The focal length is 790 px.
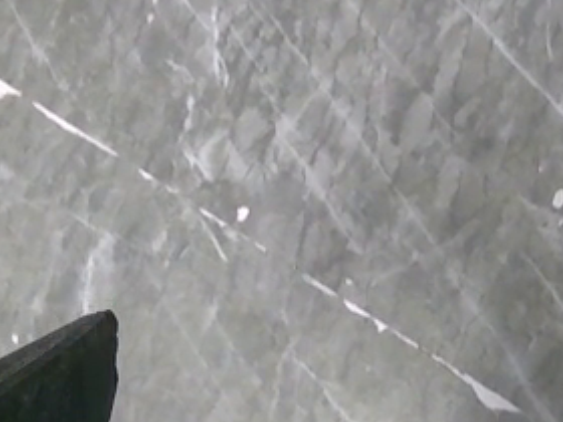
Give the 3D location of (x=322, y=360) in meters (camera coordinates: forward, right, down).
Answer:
(0.338, 0.018, 0.065)

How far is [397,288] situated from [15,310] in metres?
0.190

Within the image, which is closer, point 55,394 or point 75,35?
point 55,394

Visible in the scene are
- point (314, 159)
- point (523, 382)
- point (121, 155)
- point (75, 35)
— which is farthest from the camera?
point (75, 35)

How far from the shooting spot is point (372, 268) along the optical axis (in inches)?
13.42

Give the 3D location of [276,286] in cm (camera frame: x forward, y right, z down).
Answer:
(35.4, -0.1, 3.4)

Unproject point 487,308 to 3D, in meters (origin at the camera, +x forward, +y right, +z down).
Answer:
(0.319, 0.086, 0.041)

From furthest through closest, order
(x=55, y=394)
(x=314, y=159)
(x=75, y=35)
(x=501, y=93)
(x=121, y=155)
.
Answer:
(x=75, y=35) → (x=121, y=155) → (x=314, y=159) → (x=501, y=93) → (x=55, y=394)

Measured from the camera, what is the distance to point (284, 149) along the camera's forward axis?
0.371 metres

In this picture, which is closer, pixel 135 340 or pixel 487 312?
pixel 487 312

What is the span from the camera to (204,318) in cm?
36.2

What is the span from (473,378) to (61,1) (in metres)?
0.295

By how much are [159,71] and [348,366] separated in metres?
0.178

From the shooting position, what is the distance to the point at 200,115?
1.286 ft

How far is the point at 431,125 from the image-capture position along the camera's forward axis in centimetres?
34.9

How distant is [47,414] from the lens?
119 mm

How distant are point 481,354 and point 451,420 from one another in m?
0.030

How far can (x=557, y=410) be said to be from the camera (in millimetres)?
298

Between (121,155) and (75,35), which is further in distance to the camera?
(75,35)

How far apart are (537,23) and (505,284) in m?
0.120

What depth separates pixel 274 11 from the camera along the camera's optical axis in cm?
39.3

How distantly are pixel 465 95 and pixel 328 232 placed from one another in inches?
3.40

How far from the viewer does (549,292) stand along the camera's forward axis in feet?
1.023
